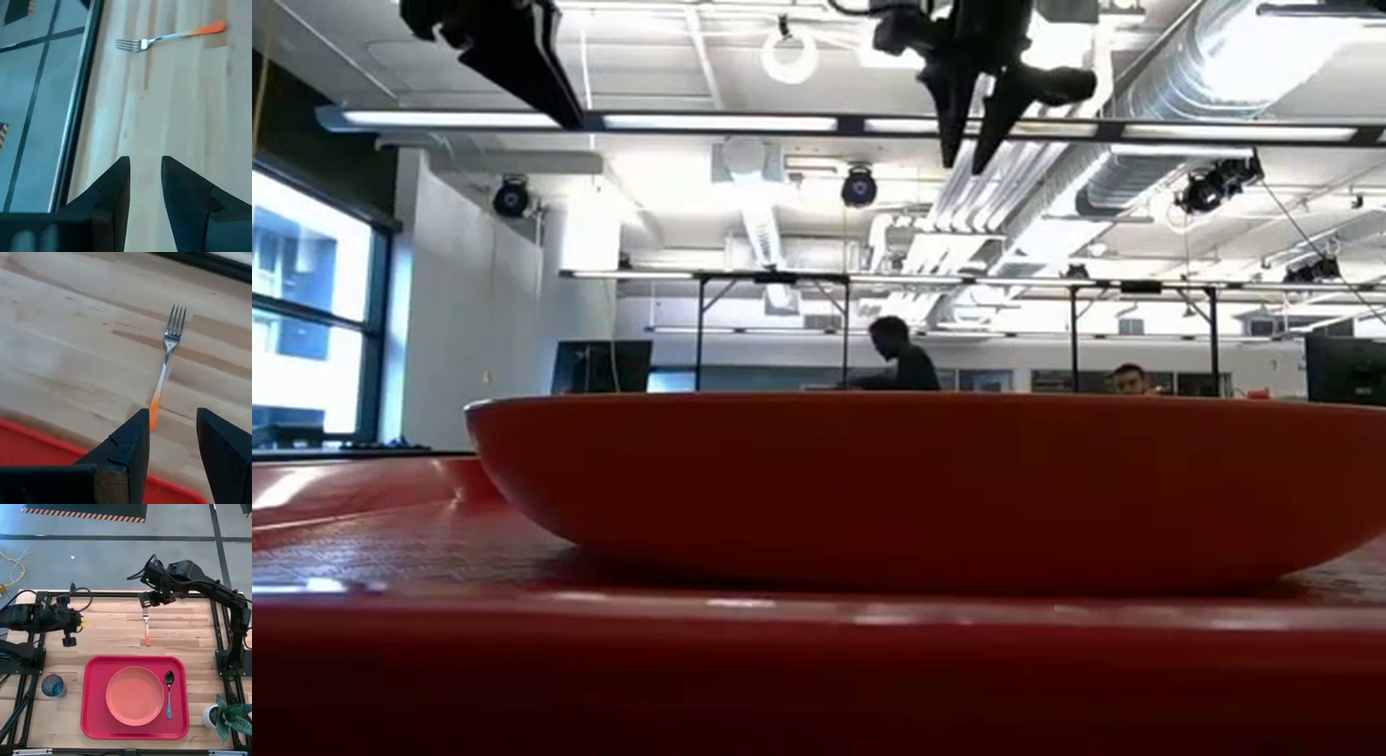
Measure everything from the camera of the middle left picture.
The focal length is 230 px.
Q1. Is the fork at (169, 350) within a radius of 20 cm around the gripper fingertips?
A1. nope

